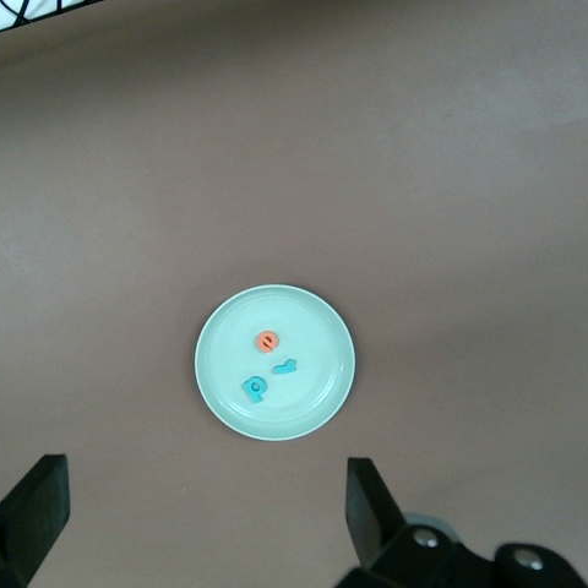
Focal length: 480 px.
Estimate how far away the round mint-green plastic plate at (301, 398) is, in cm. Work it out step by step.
Actual size: about 20.0 cm
Opposite edges: (218, 418), (330, 306)
Apparent size = sqrt((330 - 218)^2 + (418 - 306)^2) = 158 px
Depth = focal length * actual size / apparent size = 480 * 20.0 / 158 = 60.8 cm
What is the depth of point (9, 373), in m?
0.621
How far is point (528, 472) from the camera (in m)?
0.618
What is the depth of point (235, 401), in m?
0.612
